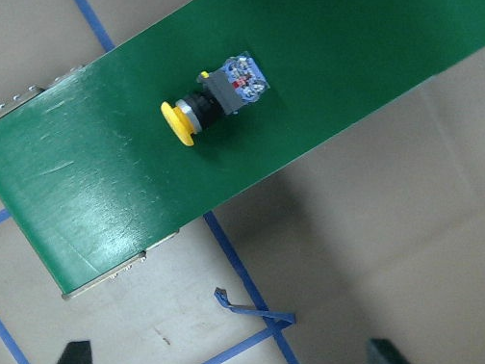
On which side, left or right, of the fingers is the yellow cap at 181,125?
For the yellow cap at 181,125, it's left.

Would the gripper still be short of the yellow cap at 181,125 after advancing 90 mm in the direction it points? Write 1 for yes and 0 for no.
1

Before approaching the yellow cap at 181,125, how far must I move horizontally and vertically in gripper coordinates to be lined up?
You'd move 23 mm to the left and 83 mm up.

